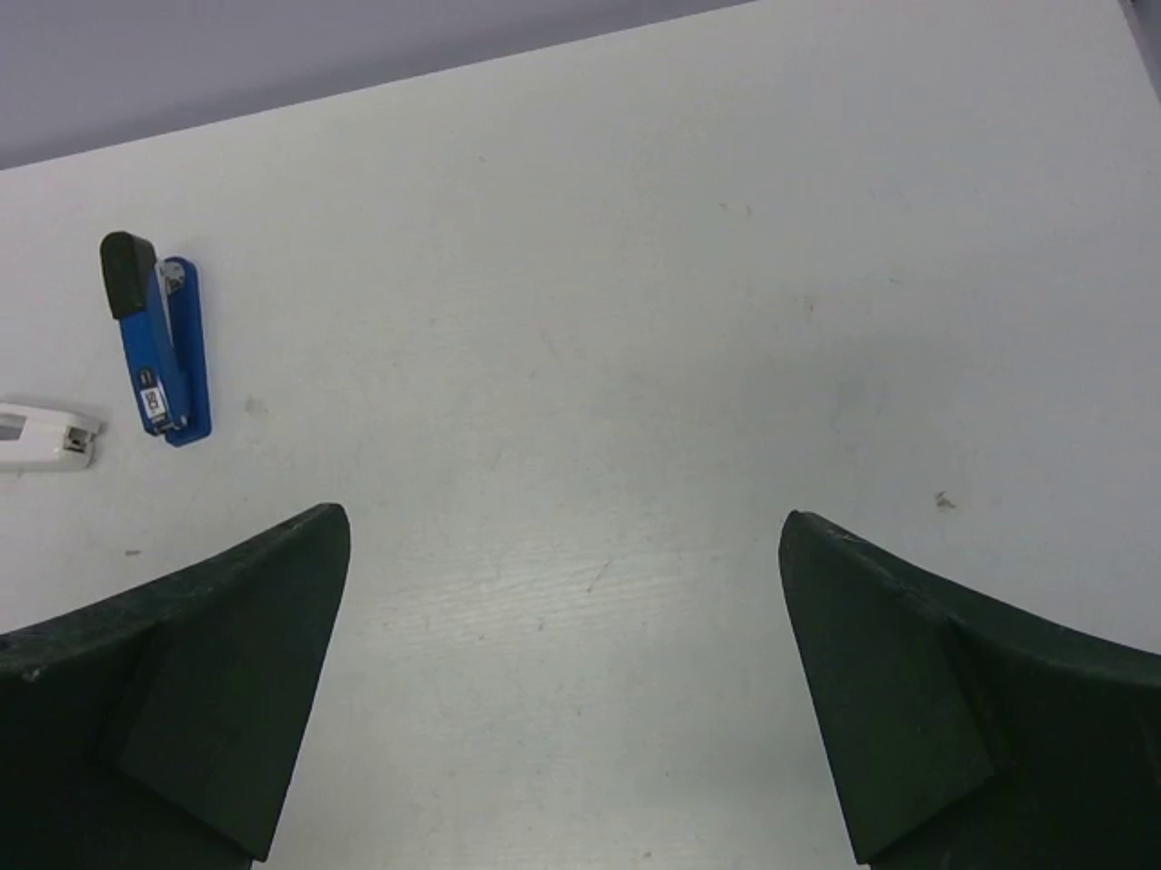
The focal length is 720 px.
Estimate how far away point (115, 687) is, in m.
0.073
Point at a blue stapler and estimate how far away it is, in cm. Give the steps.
Location: (155, 303)
Endpoints: (145, 239), (171, 444)
Apparent size = √((171 − 145)² + (444 − 239)²) = 207 px
Real size ≈ 14.6 cm
Distance from the camera = focal length × real size / apparent size = 720 × 14.6 / 207 = 50.8 cm
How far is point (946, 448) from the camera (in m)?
0.408
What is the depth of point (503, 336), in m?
0.481
